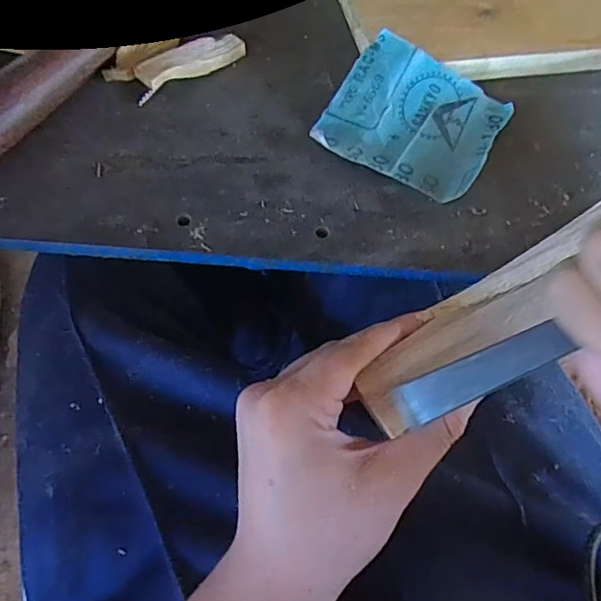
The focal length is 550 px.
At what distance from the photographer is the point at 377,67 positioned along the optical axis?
314mm

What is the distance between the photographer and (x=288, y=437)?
0.728 ft

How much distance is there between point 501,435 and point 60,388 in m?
0.304

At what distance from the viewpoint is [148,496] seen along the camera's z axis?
333 millimetres

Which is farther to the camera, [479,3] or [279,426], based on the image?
[479,3]

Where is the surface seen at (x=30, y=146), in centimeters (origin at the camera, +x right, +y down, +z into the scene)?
(-14.3, -8.1, 28.9)

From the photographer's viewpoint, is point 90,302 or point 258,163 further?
point 90,302

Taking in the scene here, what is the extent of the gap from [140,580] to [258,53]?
0.319m

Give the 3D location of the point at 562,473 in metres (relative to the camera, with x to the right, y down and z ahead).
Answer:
(0.158, 0.105, 0.330)

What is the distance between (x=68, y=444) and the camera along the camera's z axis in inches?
14.36

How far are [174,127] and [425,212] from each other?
14.6 cm

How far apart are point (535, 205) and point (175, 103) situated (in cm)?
20.7

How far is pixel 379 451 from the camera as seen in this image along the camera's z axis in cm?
23.0

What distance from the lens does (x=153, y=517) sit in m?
0.325

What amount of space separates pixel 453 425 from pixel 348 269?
8.8 centimetres

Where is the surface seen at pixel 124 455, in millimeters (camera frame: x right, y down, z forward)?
(-113, 100, 351)

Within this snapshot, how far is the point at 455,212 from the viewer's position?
0.286 m

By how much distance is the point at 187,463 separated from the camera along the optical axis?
35.0cm

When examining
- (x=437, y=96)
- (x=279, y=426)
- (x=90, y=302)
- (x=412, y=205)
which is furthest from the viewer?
(x=90, y=302)

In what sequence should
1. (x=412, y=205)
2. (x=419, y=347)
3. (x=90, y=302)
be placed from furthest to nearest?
(x=90, y=302), (x=412, y=205), (x=419, y=347)

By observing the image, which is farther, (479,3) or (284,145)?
(479,3)

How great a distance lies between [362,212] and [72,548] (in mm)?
265

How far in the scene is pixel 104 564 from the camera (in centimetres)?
32.1
